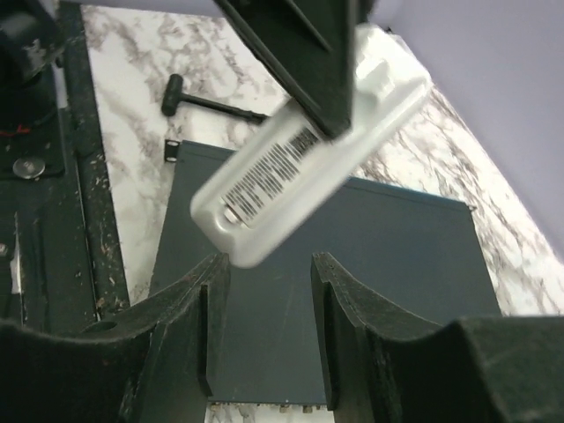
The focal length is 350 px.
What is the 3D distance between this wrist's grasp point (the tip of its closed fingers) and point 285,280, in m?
0.240

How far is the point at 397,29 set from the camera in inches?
34.88

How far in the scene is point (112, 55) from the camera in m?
0.526

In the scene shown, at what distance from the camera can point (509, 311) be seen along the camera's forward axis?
519 millimetres

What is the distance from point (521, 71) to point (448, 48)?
0.588 ft

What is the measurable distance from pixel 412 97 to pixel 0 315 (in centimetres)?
38.8

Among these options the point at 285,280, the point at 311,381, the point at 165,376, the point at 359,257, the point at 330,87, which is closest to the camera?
the point at 165,376

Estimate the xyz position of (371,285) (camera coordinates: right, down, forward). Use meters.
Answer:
(0.104, 0.086, 0.414)

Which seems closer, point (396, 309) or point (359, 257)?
point (396, 309)

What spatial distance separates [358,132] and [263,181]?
4.9 cm

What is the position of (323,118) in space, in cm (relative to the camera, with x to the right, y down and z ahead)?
(1.7, -4.1, 15.1)

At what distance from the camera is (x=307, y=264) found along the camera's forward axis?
15.81 inches

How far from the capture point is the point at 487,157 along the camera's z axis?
0.713 meters

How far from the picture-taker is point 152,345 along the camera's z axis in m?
0.063

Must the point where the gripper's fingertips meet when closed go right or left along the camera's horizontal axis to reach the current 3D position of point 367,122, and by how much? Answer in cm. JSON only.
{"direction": "right", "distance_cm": 4.4}

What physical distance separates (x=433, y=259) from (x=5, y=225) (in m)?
0.506

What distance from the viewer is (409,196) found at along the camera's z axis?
0.510 m

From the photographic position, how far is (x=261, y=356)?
333mm

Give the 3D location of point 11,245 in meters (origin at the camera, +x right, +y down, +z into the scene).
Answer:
(-0.279, 0.033, 0.350)

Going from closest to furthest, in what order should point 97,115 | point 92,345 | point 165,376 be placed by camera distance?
point 92,345, point 165,376, point 97,115

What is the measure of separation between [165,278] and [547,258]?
25.47 inches

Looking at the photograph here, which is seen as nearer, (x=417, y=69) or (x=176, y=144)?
(x=417, y=69)

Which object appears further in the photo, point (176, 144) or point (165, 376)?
point (176, 144)

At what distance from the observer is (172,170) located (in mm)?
457

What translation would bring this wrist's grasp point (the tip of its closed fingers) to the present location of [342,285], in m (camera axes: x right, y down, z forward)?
(0.023, 0.001, -0.050)

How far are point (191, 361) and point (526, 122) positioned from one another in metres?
0.773

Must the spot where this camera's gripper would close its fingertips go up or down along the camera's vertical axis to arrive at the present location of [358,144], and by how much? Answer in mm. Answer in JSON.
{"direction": "up", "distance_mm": 51}
